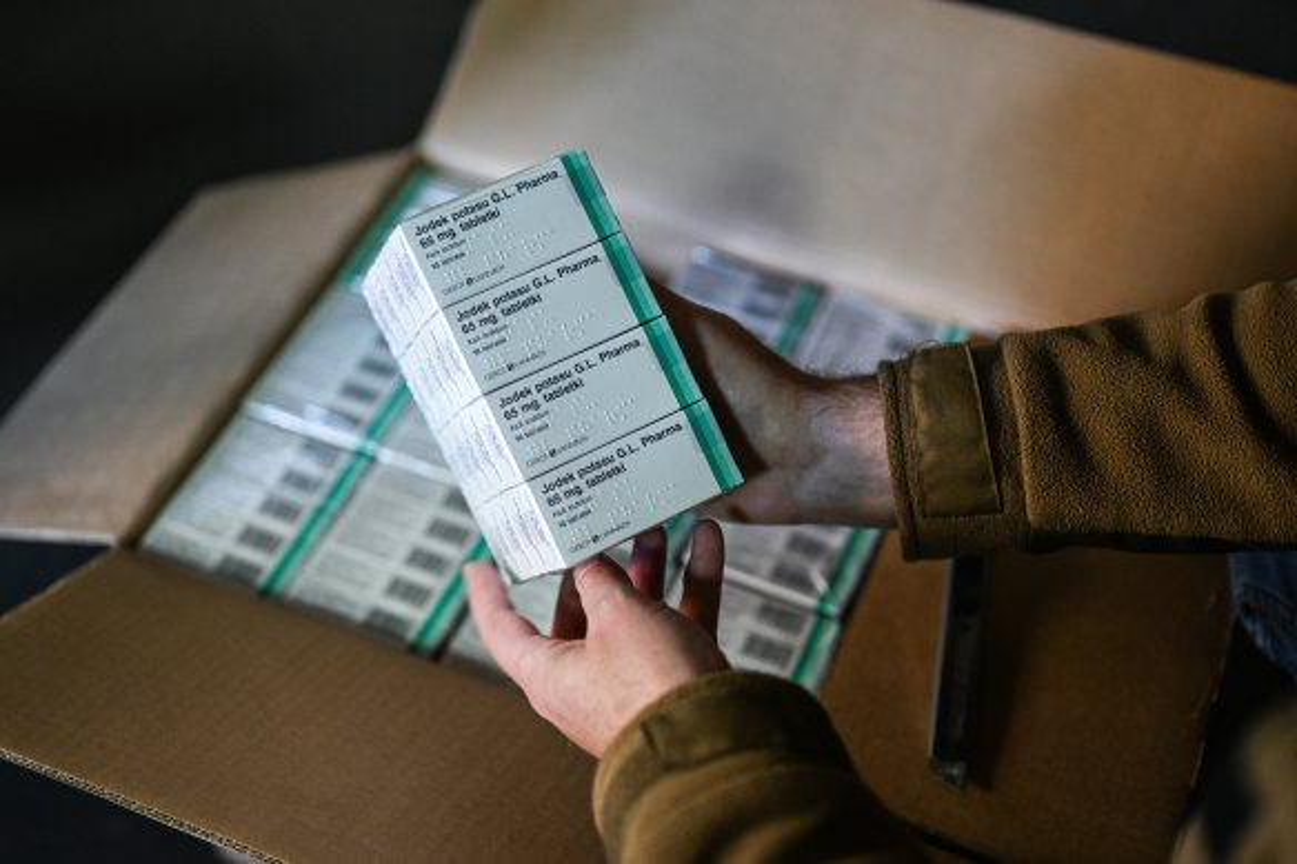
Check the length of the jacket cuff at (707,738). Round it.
~0.10m.
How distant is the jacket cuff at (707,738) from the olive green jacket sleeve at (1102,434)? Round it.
~0.26m.
